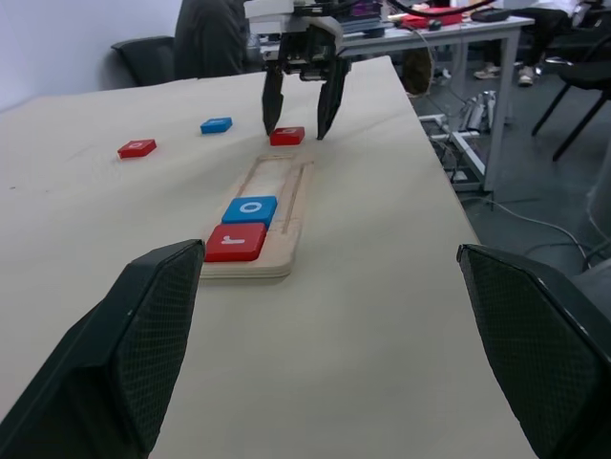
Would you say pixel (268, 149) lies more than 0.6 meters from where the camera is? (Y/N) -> N.
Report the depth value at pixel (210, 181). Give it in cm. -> About 34.3 centimeters.
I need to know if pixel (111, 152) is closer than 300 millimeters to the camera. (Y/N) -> N.
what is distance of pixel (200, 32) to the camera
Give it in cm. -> About 92.6 centimeters.
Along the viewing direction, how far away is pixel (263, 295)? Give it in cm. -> About 20.2 centimeters.
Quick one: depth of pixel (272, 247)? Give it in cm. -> About 22.7 centimeters.
